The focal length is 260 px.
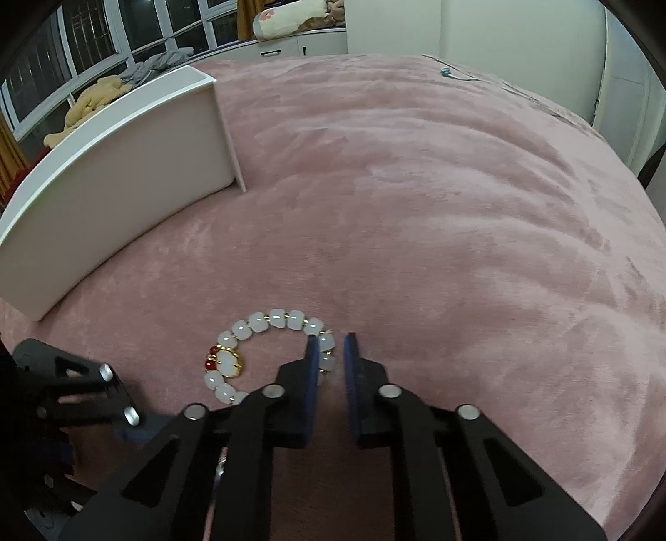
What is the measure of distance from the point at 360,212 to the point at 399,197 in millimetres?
29

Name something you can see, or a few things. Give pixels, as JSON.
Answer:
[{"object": "white box", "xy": [125, 167]}]

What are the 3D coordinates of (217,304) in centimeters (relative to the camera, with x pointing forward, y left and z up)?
(13.5, 6.6, -1.6)

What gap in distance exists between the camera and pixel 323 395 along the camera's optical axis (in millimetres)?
104

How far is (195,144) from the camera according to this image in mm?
148

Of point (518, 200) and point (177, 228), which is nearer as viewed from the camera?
point (518, 200)

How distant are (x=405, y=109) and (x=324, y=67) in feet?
0.801

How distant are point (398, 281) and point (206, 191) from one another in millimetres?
168

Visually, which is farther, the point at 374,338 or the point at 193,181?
the point at 193,181

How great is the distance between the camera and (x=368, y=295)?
4.90 inches

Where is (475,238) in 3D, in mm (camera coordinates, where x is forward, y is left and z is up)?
(132, -83, 22)

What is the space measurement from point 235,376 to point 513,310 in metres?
0.145

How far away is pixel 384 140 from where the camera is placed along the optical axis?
196 millimetres

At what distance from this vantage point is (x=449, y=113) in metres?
0.215

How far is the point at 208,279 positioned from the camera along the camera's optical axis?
0.468 ft

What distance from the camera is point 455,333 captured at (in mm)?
106

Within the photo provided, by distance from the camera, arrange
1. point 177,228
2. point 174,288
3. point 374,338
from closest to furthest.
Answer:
point 374,338 → point 174,288 → point 177,228

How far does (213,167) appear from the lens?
17.3 centimetres
